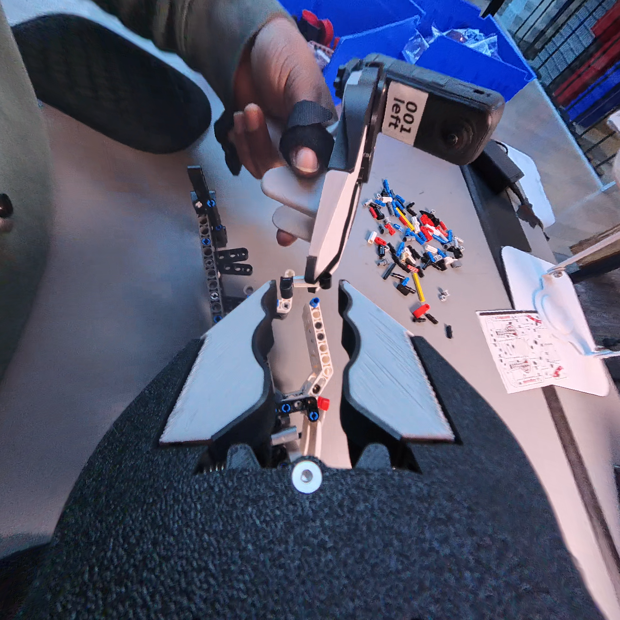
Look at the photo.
What's the camera's distance to the partly built Lego chassis located at x=315, y=338 in mm? 178 millimeters
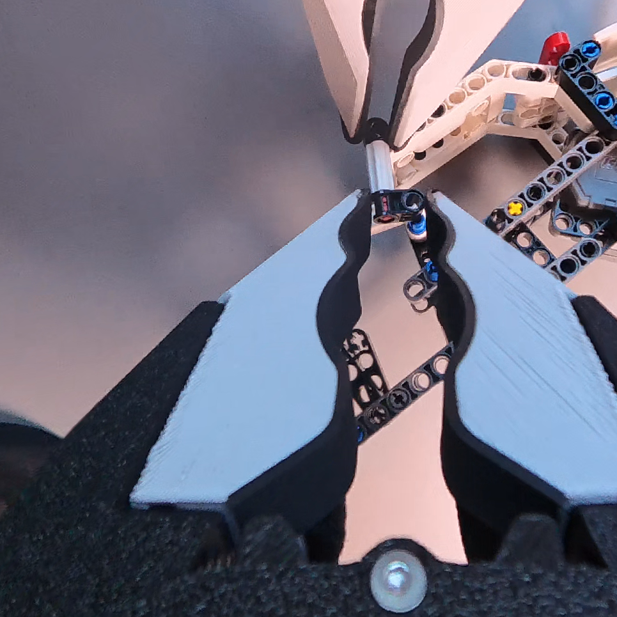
What's the camera's distance to the black connector located at x=395, y=203 in mm? 143 millimeters
